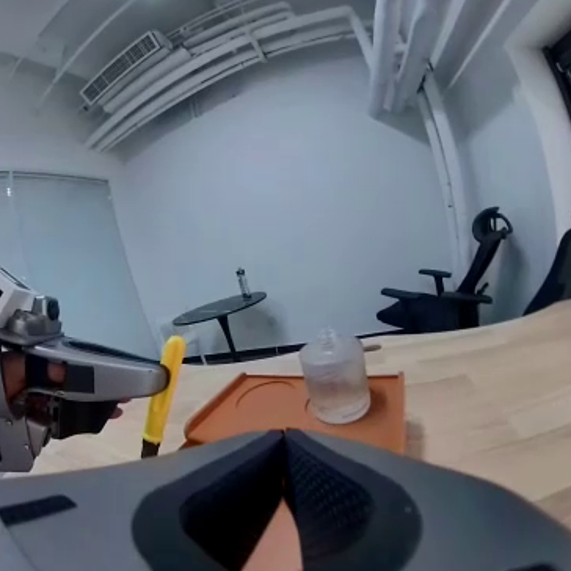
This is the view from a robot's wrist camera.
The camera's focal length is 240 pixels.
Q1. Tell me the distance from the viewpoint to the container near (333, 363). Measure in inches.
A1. 8.5 inches

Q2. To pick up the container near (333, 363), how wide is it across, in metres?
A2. 0.059 metres

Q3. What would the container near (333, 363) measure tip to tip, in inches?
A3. 3.9 inches

